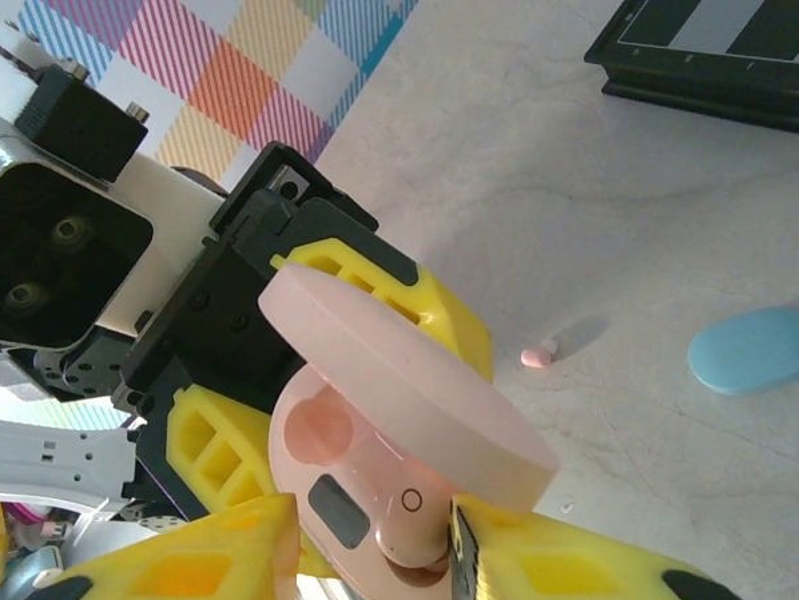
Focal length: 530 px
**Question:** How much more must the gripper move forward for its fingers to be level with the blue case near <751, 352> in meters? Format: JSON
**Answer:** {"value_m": 0.178}

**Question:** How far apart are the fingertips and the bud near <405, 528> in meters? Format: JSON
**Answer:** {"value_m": 0.009}

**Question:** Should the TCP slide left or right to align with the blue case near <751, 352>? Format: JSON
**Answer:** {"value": "right"}

